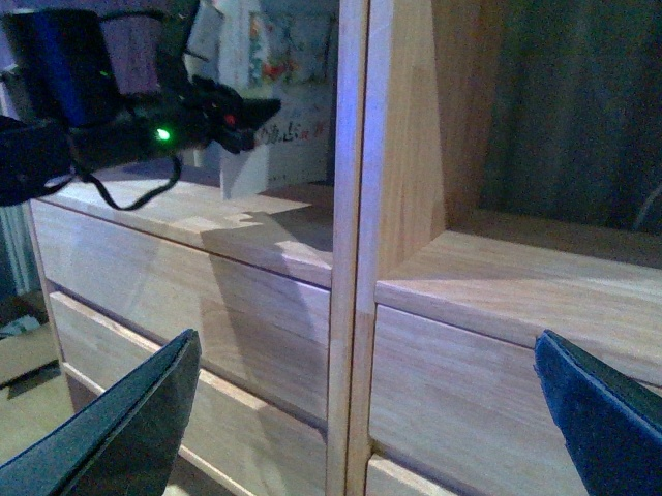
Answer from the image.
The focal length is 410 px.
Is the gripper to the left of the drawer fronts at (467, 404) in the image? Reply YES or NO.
YES
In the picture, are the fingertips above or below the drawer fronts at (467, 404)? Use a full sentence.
In the picture, the fingertips are above the drawer fronts at (467, 404).
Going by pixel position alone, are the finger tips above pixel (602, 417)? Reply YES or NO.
YES.
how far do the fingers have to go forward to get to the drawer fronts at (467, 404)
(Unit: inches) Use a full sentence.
The fingertips would draw level with the drawer fronts at (467, 404) after a forward move of 5.7 in.
